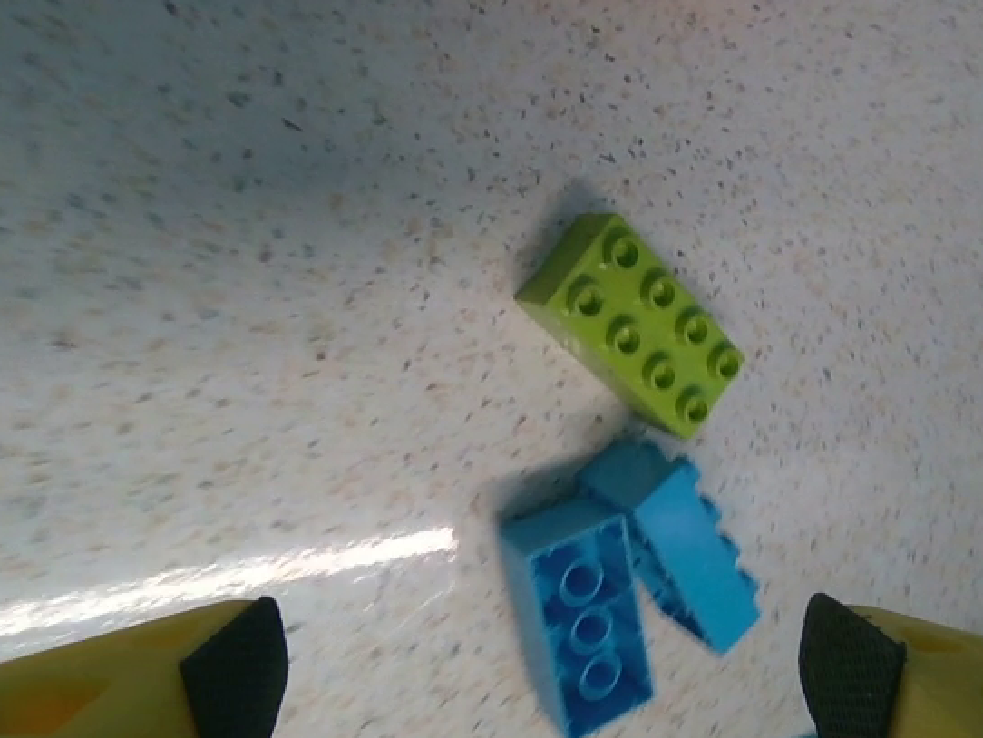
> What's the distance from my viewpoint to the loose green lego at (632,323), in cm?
about 18.6 cm
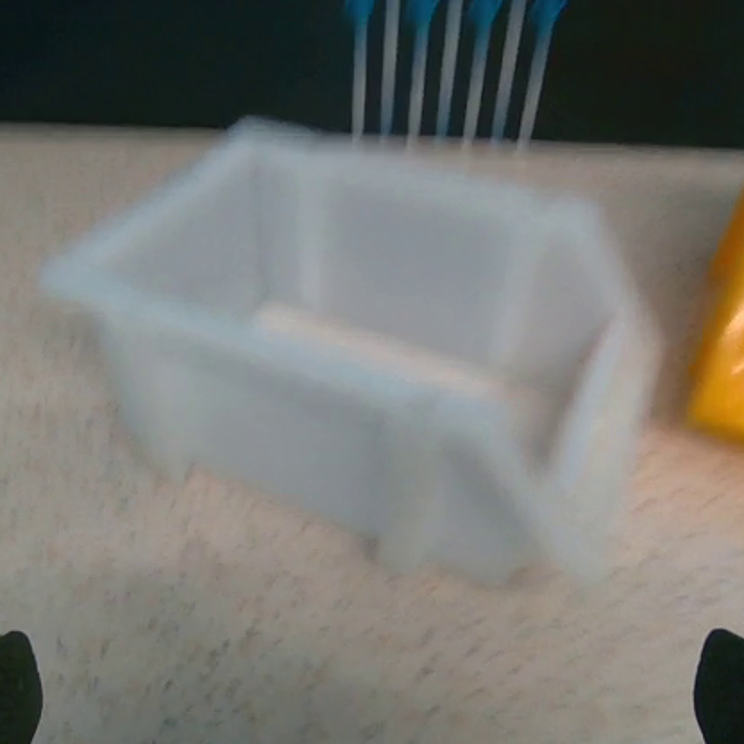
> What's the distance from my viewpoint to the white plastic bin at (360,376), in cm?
about 17.8 cm
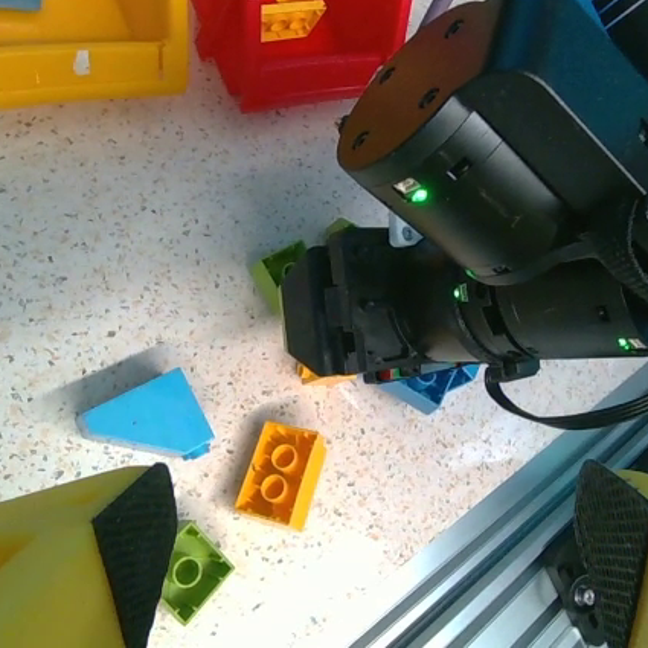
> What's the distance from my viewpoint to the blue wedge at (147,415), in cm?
about 27.2 cm
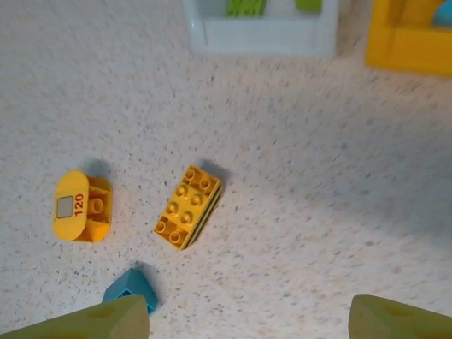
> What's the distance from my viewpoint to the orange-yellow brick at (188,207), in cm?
about 26.7 cm
